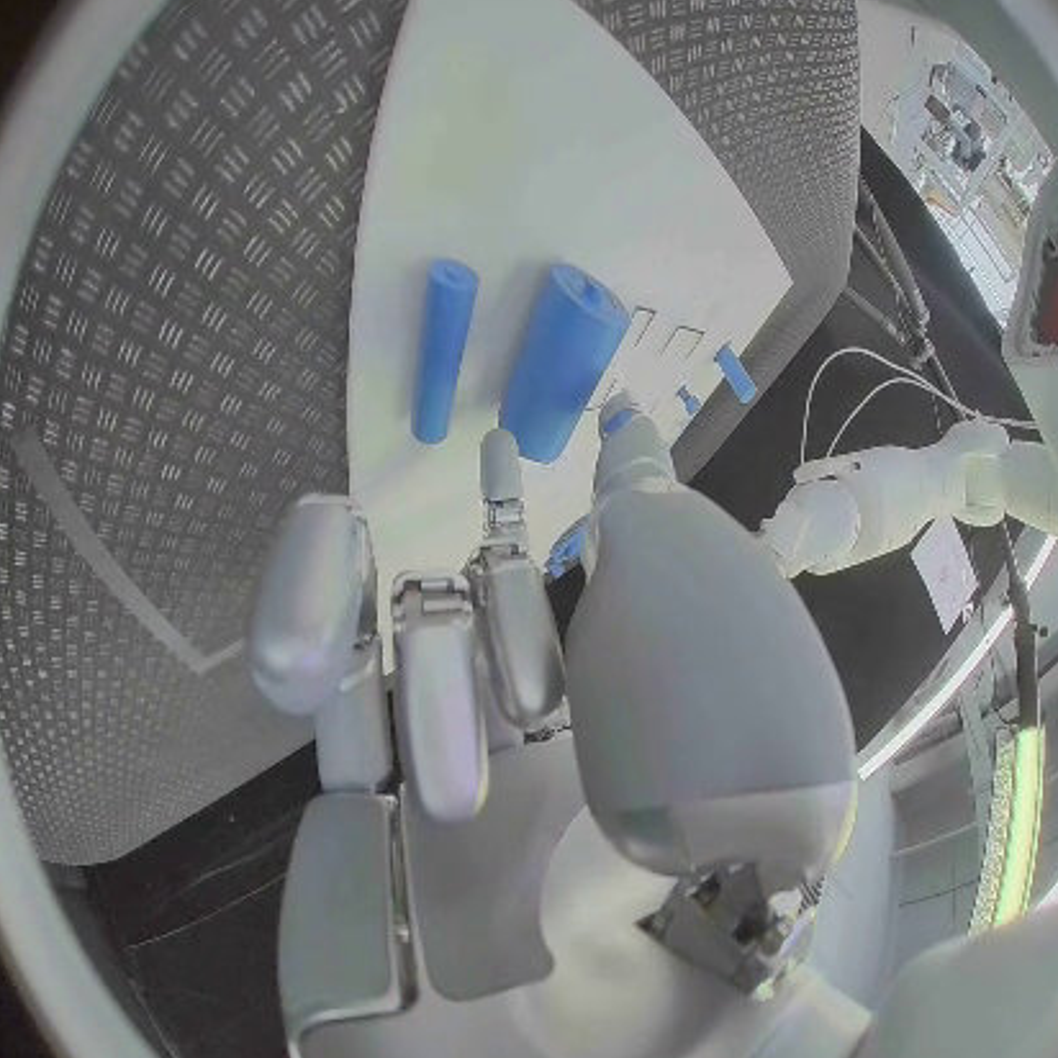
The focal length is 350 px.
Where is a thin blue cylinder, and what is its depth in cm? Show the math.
Pixel: (445, 345)
Edges: (429, 443), (455, 263)
Span in pixels = √((455 − 429)² + (443 − 263)²) = 182 px
True span ≈ 4.9 cm
Distance from the camera = focal length × true span / span in pixels = 350 × 4.9 / 182 = 9.4 cm
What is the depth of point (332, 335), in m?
0.078
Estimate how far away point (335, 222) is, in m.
0.058
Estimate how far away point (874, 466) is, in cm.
33.4
